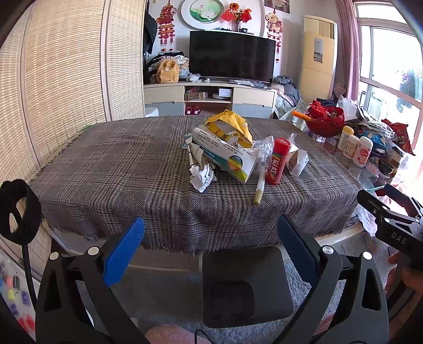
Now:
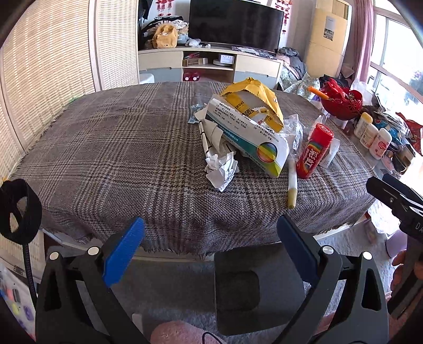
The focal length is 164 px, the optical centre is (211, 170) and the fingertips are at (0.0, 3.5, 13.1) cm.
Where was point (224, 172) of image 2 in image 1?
[201, 177]
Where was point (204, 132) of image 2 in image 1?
[190, 152]
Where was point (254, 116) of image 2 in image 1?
[230, 139]
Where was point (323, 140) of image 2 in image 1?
[281, 150]
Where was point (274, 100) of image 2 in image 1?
[243, 125]
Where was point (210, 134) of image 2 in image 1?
[194, 153]
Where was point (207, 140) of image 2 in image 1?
[193, 158]
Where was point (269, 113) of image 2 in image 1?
[240, 135]
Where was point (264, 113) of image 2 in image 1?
[236, 136]
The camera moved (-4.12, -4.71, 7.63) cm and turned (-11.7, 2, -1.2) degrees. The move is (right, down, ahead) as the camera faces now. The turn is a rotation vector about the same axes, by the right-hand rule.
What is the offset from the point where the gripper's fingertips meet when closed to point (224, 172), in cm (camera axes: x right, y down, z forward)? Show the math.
Same point in image 1: (201, 177)
Lens distortion: small
Without the rotation = (201, 177) rotated by (11.7, -2, 1.2) degrees = (195, 143)
Parallax in x = 195 - 224 = -29 px
Pixels from centre = 195 - 211 = -16 px
Depth = (focal length × move right - pixels from centre × move ahead) / parallax = (164 × (-4.12) - (-16) × 7.63) / (-29) = (-675.68 - (-122.08)) / (-29) = -553.6 / (-29) = 19.1 cm
Right of the camera = (x - centre x) × depth / focal length = (224 - 211) × 19.1 / 164 = 1.5 cm
Down from the camera = (y - centre y) × depth / focal length = (172 - 170) × 19.1 / 164 = 0.2 cm
Offset = (right, down, depth) - fingertips = (1.5, 0.2, 19.1) - (0.0, 3.5, 13.1) = (1.5, -3.3, 6.0) cm
Between the fingers? no
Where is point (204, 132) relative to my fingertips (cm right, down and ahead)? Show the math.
Same point in image 1: (190, 152)
Lens distortion: small
Without the rotation = (190, 152) rotated by (11.7, -2, 1.2) degrees = (184, 116)
Parallax in x = 184 - 204 = -20 px
Pixels from centre = 184 - 211 = -27 px
Depth = (focal length × move right - pixels from centre × move ahead) / parallax = (164 × (-4.12) - (-27) × 7.63) / (-20) = (-675.68 - (-206.01)) / (-20) = -469.67 / (-20) = 23.5 cm
Right of the camera ≈ -1.1 cm
Down from the camera ≈ -5.6 cm
Offset = (right, down, depth) - fingertips = (-1.1, -5.6, 23.5) - (0.0, 3.5, 13.1) = (-1.1, -9.1, 10.4) cm
Between the fingers? no
